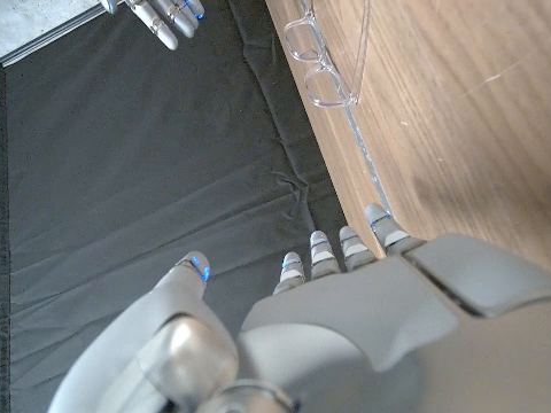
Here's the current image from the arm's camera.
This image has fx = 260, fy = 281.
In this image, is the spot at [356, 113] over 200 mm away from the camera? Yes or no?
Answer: Yes
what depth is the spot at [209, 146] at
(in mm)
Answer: Around 646 mm
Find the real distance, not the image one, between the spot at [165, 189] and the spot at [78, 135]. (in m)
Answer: Around 0.327 m
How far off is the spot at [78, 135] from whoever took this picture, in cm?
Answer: Around 73.5 cm
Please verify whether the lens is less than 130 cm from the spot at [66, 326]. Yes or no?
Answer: Yes
